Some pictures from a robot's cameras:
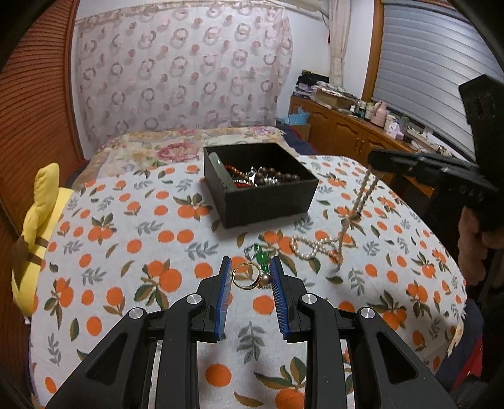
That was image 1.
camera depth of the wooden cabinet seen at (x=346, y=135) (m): 1.42
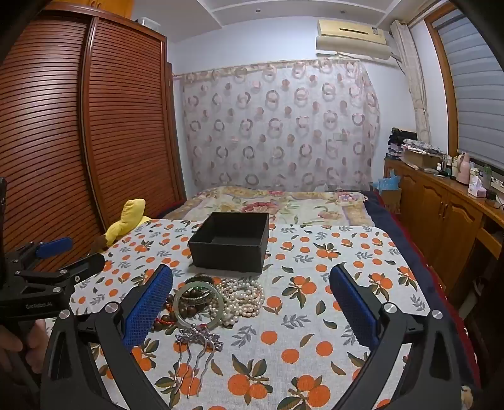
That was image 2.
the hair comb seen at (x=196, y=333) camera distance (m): 0.20
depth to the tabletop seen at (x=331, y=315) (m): 0.22
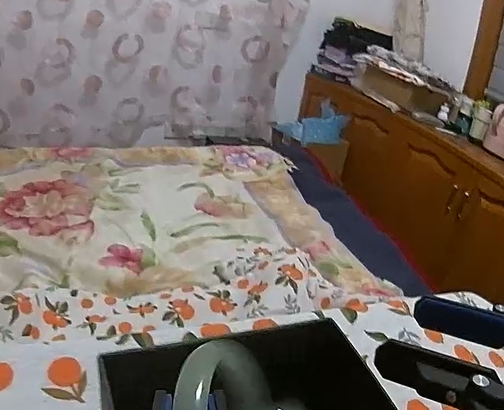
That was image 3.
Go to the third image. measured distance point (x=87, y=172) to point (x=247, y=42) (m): 1.23
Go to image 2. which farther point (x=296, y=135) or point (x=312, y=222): point (x=296, y=135)
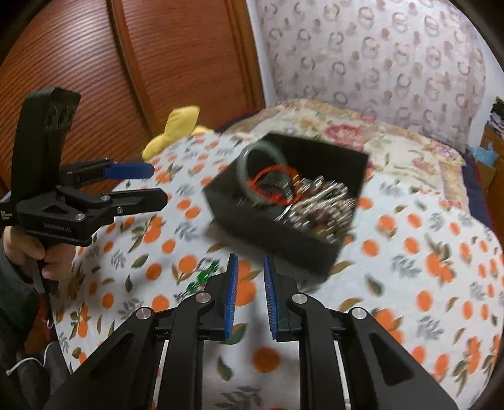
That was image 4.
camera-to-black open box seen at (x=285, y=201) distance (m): 0.20
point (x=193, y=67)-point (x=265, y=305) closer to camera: point (x=265, y=305)
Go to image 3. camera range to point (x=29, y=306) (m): 0.52
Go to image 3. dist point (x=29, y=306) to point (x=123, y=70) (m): 1.54
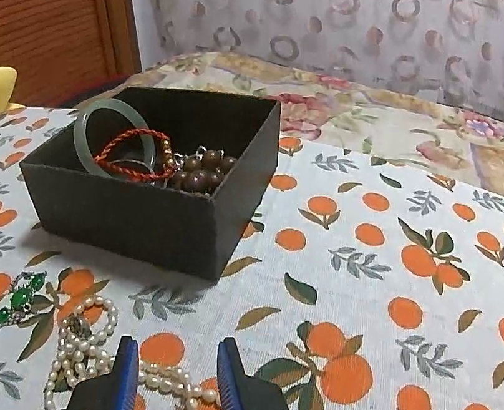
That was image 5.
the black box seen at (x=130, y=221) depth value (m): 0.19
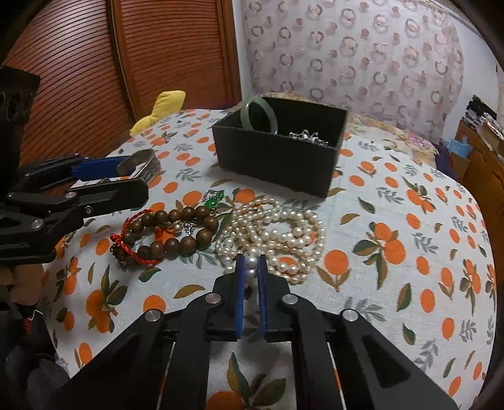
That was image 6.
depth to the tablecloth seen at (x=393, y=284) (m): 0.12
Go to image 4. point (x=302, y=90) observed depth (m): 1.75
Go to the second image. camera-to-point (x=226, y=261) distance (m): 0.32
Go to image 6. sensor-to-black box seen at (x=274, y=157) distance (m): 0.18
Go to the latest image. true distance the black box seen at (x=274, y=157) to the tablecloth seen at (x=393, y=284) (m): 0.15
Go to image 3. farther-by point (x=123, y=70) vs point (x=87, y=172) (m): 0.73
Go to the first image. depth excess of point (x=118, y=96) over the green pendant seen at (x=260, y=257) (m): 1.11
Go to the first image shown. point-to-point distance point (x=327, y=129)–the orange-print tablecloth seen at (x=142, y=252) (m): 1.86
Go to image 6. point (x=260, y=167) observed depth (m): 0.19
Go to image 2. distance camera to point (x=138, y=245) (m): 0.43
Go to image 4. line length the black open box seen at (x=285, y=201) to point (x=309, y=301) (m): 0.14
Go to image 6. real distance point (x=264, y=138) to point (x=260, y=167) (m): 0.04
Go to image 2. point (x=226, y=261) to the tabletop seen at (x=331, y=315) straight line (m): 0.19
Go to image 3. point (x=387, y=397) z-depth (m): 0.17
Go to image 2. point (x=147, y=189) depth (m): 1.12
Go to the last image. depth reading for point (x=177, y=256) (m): 0.15
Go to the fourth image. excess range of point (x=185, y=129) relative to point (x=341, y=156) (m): 0.37
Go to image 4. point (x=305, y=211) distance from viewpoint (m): 0.18
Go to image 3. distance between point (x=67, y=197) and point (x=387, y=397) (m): 0.94
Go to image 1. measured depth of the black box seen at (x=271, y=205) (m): 0.24
